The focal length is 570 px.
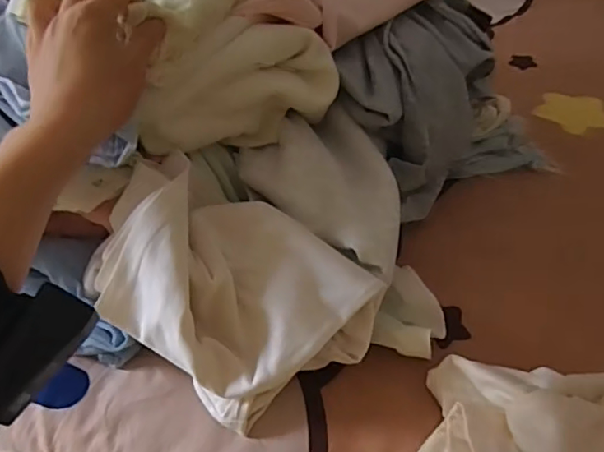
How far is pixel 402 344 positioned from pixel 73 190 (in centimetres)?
29.6

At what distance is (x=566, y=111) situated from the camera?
2.627ft

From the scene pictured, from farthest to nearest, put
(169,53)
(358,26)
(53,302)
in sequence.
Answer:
(358,26), (169,53), (53,302)

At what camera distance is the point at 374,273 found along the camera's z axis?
44.6cm

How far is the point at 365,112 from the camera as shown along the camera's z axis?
0.508m

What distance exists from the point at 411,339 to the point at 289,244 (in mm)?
120

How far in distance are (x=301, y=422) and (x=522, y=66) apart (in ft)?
2.291

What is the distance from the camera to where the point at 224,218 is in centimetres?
45.6

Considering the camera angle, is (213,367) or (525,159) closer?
(213,367)

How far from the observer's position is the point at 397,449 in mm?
422

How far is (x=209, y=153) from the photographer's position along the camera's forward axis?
0.522 metres

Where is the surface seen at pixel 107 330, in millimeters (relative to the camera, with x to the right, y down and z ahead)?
(-158, 85, 457)

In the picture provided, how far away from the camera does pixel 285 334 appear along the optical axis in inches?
16.38

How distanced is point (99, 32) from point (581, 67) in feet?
2.535

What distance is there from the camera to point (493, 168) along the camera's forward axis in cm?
67.6

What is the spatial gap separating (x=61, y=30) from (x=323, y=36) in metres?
0.234

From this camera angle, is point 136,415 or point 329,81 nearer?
point 136,415

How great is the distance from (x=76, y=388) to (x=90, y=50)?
0.269 m

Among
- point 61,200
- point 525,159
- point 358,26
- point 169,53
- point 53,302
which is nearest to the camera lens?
point 53,302

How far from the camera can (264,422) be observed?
0.435m

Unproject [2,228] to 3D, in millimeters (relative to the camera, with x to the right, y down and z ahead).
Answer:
(-162, 2, 301)

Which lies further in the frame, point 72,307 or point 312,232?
point 312,232

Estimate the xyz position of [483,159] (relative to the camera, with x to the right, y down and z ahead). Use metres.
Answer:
(0.215, -0.080, 0.677)
